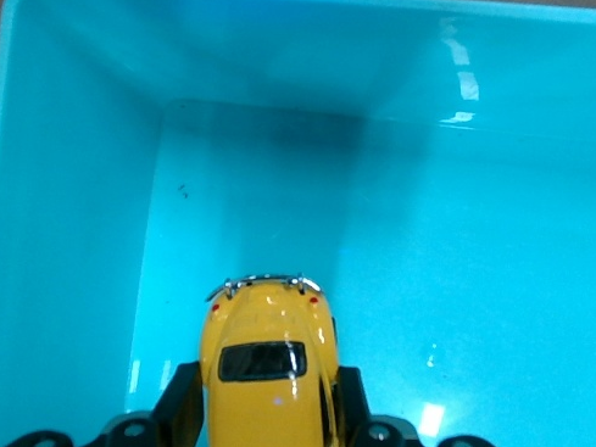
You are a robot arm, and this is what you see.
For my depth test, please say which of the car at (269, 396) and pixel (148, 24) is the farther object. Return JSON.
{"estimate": "pixel (148, 24)"}
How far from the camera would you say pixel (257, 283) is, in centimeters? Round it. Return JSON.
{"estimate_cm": 16}
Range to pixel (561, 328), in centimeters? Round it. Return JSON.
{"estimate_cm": 22}
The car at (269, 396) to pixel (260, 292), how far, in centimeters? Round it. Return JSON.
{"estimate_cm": 3}
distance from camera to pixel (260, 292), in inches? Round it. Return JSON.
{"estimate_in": 6}
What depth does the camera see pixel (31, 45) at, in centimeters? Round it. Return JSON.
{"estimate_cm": 15}
